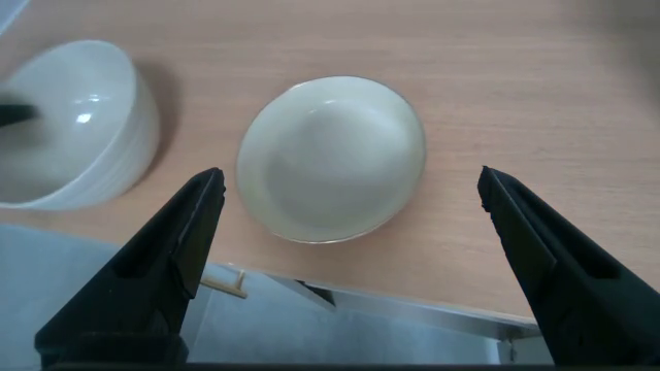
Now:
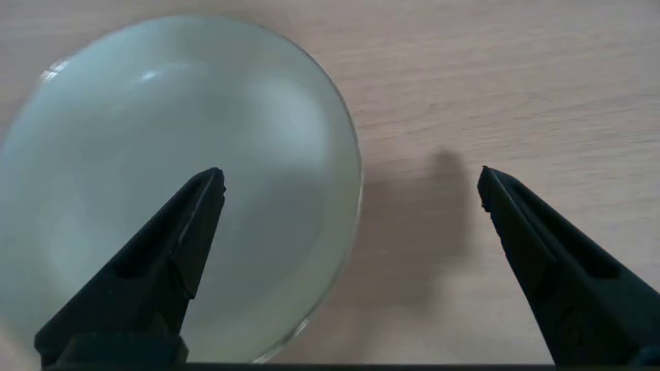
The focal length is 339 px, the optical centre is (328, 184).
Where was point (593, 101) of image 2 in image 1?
[582, 158]
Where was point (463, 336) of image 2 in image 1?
[466, 268]
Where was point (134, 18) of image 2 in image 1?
[311, 74]
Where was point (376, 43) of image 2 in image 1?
[449, 106]
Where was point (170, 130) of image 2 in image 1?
[321, 133]
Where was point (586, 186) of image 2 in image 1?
[565, 204]
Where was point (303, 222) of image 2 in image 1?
[386, 192]
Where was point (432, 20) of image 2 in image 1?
[487, 97]
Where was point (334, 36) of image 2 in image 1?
[424, 99]
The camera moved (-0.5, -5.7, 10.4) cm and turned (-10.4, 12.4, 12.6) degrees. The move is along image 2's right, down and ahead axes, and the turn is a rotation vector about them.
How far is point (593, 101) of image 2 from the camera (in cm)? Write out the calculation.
In image 1: (582, 158)
Lens distortion: small
Without the rotation = (582, 158) rotated by (10.4, -12.4, -12.6) degrees = (473, 58)
Disparity in x = 473 - 593 = -120 px
Pixels from centre = 473 - 328 = 145 px
Depth = (focal length * move right - pixels from centre * move ahead) / disparity = (339 * (-0.5) - 145 * 10.4) / (-120) = (-169.5 - 1508) / (-120) = -1677.5 / (-120) = 14.0 cm
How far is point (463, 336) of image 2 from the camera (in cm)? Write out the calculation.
In image 1: (466, 268)
Lens distortion: small
Without the rotation = (466, 268) rotated by (10.4, -12.4, -12.6) degrees = (392, 180)
Disparity in y = 180 - 336 = -156 px
Pixels from centre = 180 - 184 = -4 px
Depth = (focal length * move down - pixels from centre * move ahead) / disparity = (339 * (-5.7) - (-4) * 10.4) / (-156) = (-1932.3 - (-41.6)) / (-156) = -1890.7 / (-156) = 12.1 cm
